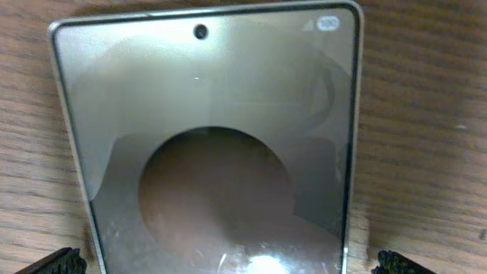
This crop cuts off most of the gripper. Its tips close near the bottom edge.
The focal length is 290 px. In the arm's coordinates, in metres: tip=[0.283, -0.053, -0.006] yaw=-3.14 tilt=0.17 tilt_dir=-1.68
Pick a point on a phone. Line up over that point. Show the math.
Phone: pixel (209, 91)
Going straight down, the gripper lands at: (233, 267)
Error right in the picture ≈ -0.007 m
Error up in the picture ≈ 0.056 m
Picture right, in the arm's axes = (cos(yaw), sin(yaw)) = (cos(-3.14), sin(-3.14)) = (-1.000, -0.002)
Picture up, in the arm's axes = (-sin(yaw), cos(yaw)) = (0.002, -1.000)
Move = error right × picture right + error up × picture up = -0.007 × (-1.000, -0.002) + 0.056 × (0.002, -1.000) = (0.007, -0.056) m
New position = tip + move = (0.283, -0.053) + (0.007, -0.056) = (0.290, -0.109) m
Length of the move = √(0.007² + (-0.056)²) = 0.056 m
Lined up before moving (within 0.02 m)? 0.056 ≥ 0.02, so no
